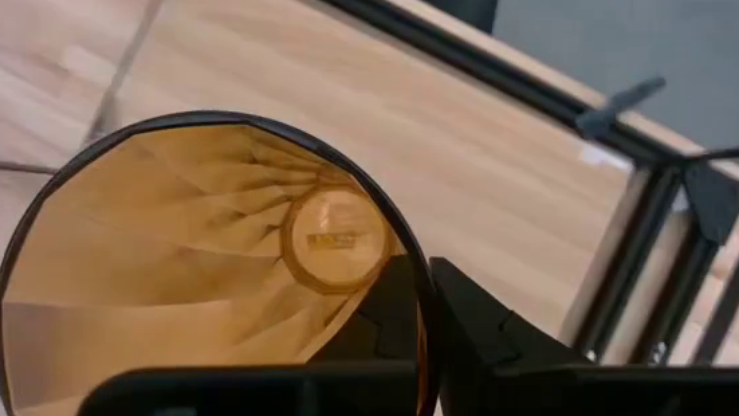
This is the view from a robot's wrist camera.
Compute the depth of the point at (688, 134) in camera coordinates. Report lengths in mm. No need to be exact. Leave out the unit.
1229
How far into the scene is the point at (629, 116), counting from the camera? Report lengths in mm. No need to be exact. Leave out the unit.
373
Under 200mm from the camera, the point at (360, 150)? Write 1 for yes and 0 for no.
0
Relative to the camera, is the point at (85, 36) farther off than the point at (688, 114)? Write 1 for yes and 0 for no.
0
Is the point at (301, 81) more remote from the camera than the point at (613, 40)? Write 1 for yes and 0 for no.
0
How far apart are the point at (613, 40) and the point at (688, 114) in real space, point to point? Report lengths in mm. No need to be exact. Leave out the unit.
310
